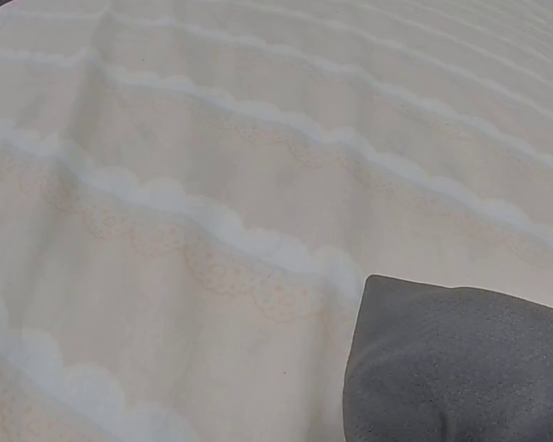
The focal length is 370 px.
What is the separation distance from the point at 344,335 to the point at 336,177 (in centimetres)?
7.9

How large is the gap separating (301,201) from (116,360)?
91 mm

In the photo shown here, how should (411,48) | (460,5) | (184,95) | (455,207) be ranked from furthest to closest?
(460,5), (411,48), (184,95), (455,207)

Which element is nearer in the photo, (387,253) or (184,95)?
(387,253)

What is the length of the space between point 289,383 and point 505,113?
23.5cm

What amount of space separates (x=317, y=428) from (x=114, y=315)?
0.077m

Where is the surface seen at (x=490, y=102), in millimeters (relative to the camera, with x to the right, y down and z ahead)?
(143, -93, 235)

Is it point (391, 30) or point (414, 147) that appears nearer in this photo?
point (414, 147)

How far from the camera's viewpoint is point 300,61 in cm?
25.1

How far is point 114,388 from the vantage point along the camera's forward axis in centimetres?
10.6

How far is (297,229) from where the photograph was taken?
0.483 ft

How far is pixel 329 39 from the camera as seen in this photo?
0.283 metres

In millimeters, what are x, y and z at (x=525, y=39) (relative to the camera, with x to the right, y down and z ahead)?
(271, -242, 372)

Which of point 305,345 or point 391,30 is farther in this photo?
point 391,30

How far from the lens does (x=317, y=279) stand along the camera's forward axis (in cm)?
13.1

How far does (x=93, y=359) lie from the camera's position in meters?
0.114

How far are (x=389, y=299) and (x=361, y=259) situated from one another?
21 millimetres

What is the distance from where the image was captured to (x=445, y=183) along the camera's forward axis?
0.557 feet

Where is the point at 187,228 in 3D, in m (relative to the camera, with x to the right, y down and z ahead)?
(-0.034, 0.002, 0.149)

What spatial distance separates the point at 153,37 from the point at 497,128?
0.252m

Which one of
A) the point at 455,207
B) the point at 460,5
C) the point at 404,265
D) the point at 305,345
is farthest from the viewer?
the point at 460,5

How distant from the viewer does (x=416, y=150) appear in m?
0.187

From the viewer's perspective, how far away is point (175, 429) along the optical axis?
97mm
